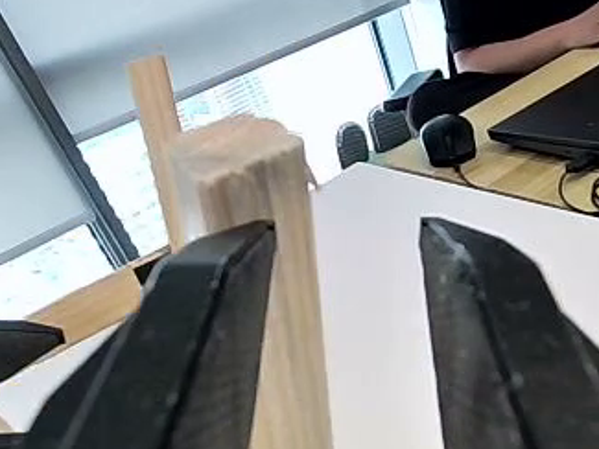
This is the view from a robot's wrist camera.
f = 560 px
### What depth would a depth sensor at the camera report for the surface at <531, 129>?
That's 57.3 cm.

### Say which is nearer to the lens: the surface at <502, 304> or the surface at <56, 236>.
The surface at <502, 304> is nearer.

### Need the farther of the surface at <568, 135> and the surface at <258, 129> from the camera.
The surface at <568, 135> is the farther one.

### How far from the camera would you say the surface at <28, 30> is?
134.6 cm, roughly.

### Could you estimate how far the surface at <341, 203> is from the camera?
I'd say 61.7 cm.

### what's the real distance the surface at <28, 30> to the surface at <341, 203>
Close to 108.4 cm.

